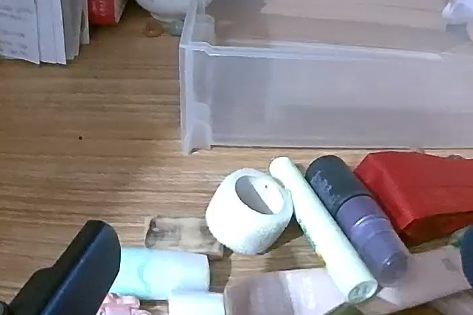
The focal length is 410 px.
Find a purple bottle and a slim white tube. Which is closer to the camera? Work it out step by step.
Purple bottle: pixel (330, 177), depth ≈ 21.6 cm
Slim white tube: pixel (352, 277), depth ≈ 15.6 cm
Comparison: 15.6 < 21.6
Closer to the camera: slim white tube
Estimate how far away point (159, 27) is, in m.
0.37
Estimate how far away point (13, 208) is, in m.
0.19
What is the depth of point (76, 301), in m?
0.08
